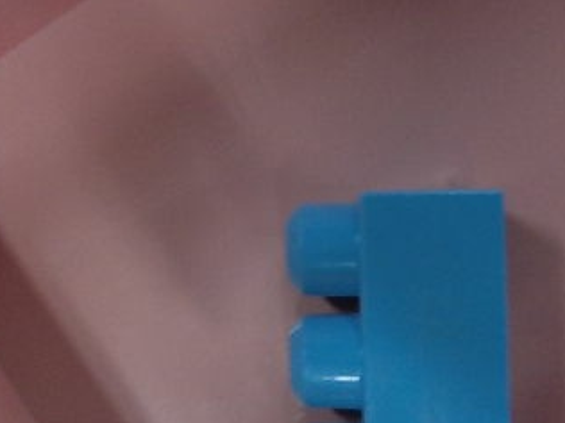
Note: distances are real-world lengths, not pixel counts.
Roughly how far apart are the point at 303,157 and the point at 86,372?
0.318 ft

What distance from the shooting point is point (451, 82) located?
26.1 centimetres

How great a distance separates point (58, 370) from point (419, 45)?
0.15 meters

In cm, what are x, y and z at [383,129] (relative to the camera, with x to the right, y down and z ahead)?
(3.1, -2.6, 26.1)

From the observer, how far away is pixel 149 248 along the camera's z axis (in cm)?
26.2

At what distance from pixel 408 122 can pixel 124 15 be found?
97 mm

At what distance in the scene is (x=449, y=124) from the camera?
0.853 feet

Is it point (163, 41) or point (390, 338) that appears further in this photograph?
point (163, 41)

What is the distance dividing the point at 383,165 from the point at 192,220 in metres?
0.06

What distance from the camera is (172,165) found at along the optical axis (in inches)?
10.35

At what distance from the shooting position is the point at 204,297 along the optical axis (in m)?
0.26

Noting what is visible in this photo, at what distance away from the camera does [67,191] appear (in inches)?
10.36

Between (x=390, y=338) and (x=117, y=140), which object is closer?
(x=390, y=338)

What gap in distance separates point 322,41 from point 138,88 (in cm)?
6.0

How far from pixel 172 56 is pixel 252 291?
0.08 metres

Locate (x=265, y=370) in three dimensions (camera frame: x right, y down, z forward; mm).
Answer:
(-5, 50, 259)

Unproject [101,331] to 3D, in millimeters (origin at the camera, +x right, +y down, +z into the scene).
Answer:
(-58, 38, 261)

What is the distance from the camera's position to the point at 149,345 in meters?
0.26

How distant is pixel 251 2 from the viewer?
26.5 cm

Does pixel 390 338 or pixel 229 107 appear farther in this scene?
pixel 229 107

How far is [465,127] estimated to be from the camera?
0.852 feet
